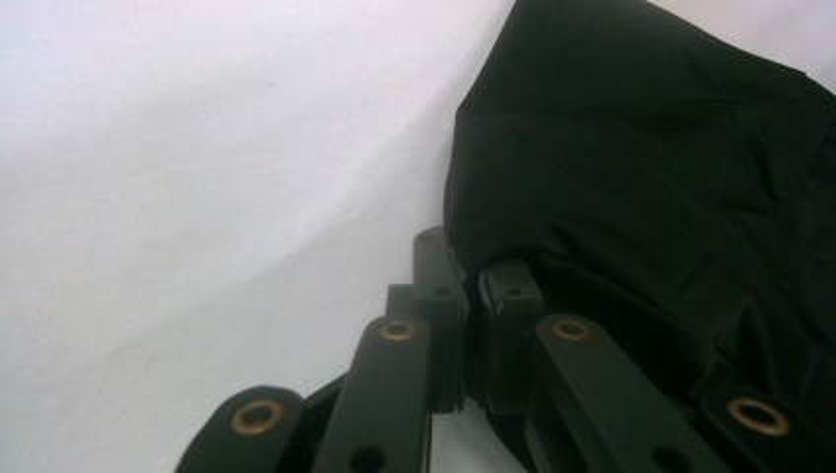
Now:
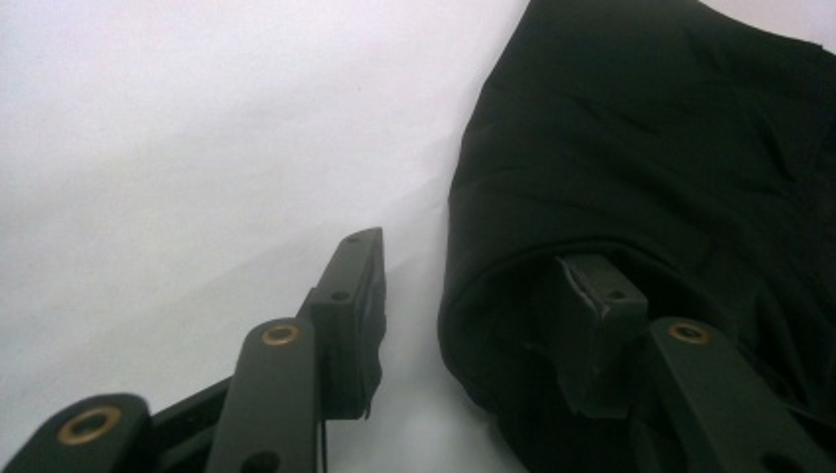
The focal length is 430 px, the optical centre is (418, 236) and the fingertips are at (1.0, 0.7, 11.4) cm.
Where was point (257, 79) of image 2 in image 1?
[150, 75]
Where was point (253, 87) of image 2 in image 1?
[146, 84]
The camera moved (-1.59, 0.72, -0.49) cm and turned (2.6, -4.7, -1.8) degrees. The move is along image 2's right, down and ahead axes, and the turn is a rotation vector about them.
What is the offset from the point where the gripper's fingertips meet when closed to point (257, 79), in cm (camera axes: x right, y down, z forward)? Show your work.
Match in image 1: (150, 75)
Lens distortion: small
Corrected for the turn = (150, 75) rotated by (-2.6, 4.7, 1.8) degrees = (205, 96)
Parallax in x = 205 − 257 = -52 px
Pixels from centre = 205 − 418 = -213 px
Depth = (focal length × move right − pixels from centre × move ahead) / parallax = (430 × (-1.59) − (-213) × (-0.49)) / (-52) = (-683.7 − 104.37) / (-52) = -788.07 / (-52) = 15.2 cm
Right of the camera = (x − centre x) × depth / focal length = (257 − 418) × 15.2 / 430 = -5.7 cm
Down from the camera = (y − centre y) × depth / focal length = (79 − 236) × 15.2 / 430 = -5.5 cm
Offset = (right, down, depth) − fingertips = (-5.7, -5.5, 15.2) − (1.0, 0.7, 11.4) = (-6.7, -6.2, 3.8) cm
Between the fingers? no
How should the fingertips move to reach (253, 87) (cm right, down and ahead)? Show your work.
Match in image 1: (146, 84)
Lens distortion: small
Corrected for the turn = (146, 84) rotated by (-2.6, 4.7, 1.8) degrees = (201, 105)
Parallax in x = 201 − 253 = -52 px
Pixels from centre = 201 − 418 = -217 px
Depth = (focal length × move right − pixels from centre × move ahead) / parallax = (430 × (-1.59) − (-217) × (-0.49)) / (-52) = (-683.7 − 106.33) / (-52) = -790.03 / (-52) = 15.2 cm
Right of the camera = (x − centre x) × depth / focal length = (253 − 418) × 15.2 / 430 = -5.8 cm
Down from the camera = (y − centre y) × depth / focal length = (87 − 236) × 15.2 / 430 = -5.3 cm
Offset = (right, down, depth) − fingertips = (-5.8, -5.3, 15.2) − (1.0, 0.7, 11.4) = (-6.8, -6.0, 3.8) cm
Between the fingers? no
